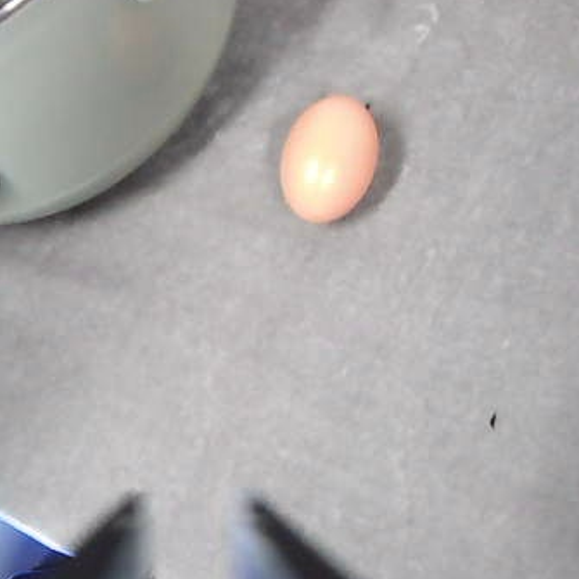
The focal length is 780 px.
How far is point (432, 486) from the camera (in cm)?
32.3
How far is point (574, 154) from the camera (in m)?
0.349
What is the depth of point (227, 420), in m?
0.357
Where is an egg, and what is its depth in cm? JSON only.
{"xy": [330, 147], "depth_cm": 34.4}
